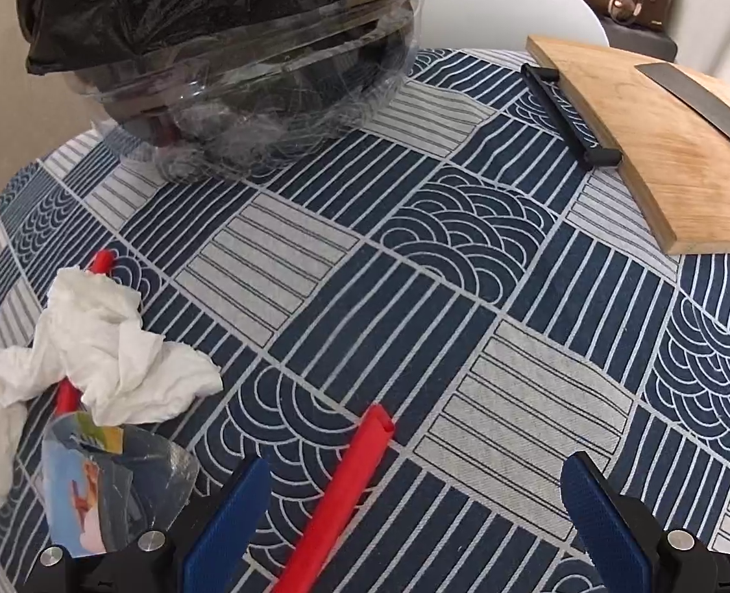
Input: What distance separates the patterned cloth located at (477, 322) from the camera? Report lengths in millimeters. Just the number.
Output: 170
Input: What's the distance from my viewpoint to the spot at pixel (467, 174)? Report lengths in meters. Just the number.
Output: 0.216
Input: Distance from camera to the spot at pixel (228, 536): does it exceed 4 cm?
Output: yes
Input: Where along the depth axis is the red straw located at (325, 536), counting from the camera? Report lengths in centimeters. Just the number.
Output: 12.5
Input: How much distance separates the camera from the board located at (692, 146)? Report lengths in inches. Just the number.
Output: 8.2
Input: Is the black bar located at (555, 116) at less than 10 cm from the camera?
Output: no
